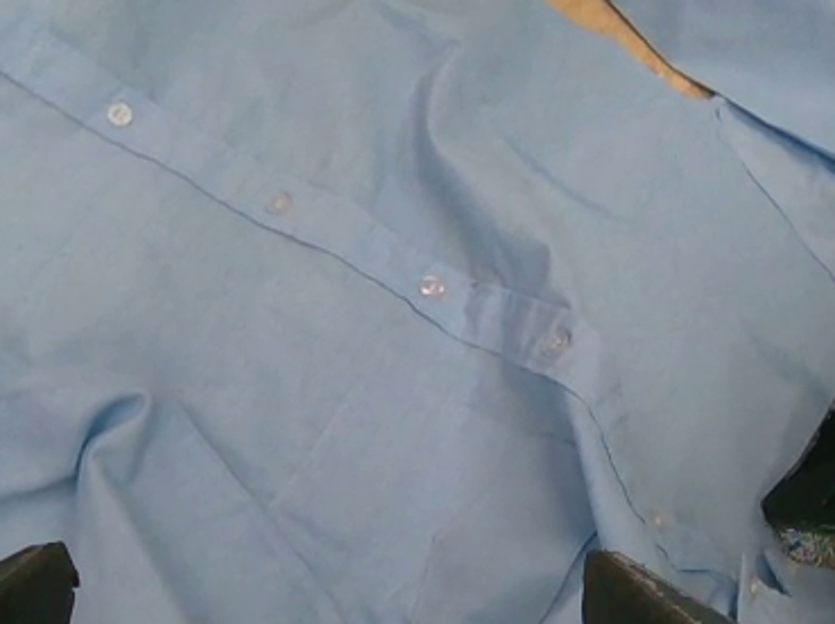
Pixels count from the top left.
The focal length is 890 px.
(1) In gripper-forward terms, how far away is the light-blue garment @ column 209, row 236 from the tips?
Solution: 25.5cm
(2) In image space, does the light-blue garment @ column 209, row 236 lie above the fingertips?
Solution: yes
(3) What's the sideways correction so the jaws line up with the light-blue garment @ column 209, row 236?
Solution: 6.5cm to the left
